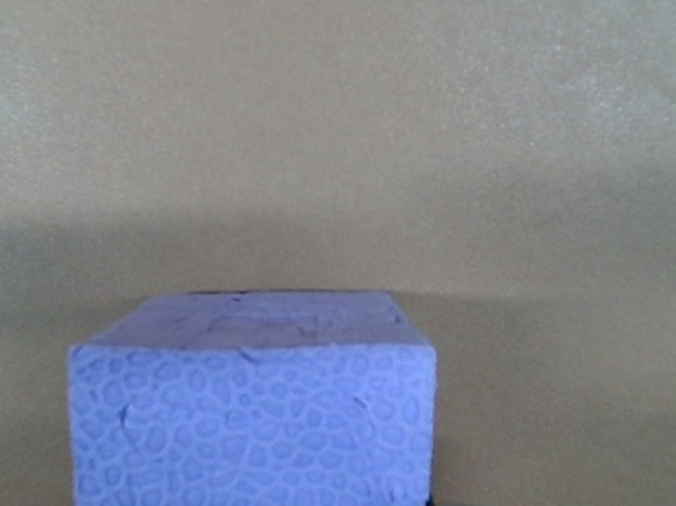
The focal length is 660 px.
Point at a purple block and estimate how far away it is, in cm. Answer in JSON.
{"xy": [254, 417], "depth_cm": 10.7}
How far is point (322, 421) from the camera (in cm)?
10.7
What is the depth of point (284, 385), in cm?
10.6
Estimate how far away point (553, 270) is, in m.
0.169
